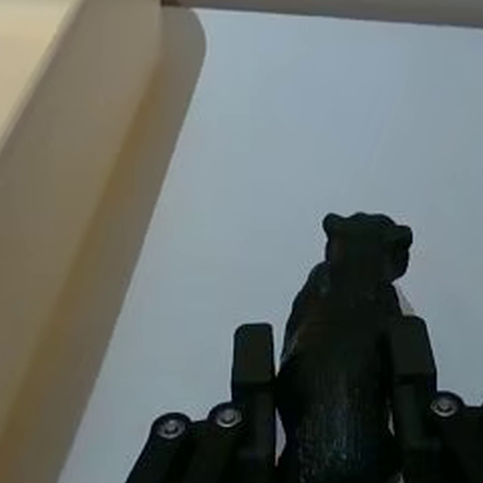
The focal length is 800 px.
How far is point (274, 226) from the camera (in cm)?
24.7
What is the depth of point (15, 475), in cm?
19.1
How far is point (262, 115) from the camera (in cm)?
27.9
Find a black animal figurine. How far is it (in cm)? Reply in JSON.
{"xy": [339, 461], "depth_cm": 14.6}
